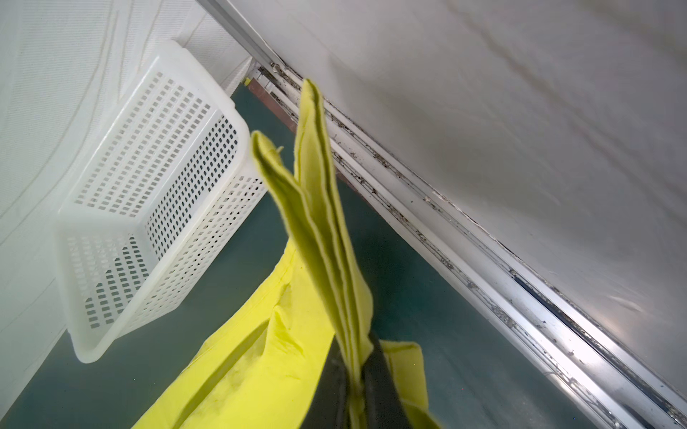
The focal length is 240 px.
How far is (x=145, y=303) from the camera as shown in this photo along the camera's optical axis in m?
0.308

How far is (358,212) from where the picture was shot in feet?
1.005

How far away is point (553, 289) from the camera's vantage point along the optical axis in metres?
0.237

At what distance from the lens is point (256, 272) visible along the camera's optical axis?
1.155ft

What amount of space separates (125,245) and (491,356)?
1.861ft

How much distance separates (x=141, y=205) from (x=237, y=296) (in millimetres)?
281

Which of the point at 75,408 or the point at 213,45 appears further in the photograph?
the point at 75,408

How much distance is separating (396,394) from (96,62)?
0.495 metres

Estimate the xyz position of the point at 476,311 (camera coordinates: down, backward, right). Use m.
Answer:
(0.094, -0.243, 0.131)

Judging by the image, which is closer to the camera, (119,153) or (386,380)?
(386,380)

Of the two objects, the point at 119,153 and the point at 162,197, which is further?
the point at 162,197

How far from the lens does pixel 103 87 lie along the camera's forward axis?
0.344 meters

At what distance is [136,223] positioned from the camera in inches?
18.11

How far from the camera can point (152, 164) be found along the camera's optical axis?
16.99 inches

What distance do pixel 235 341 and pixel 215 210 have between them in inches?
6.77

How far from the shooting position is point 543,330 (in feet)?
0.745

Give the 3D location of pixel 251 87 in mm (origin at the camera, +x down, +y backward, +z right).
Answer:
(-202, -418, -167)
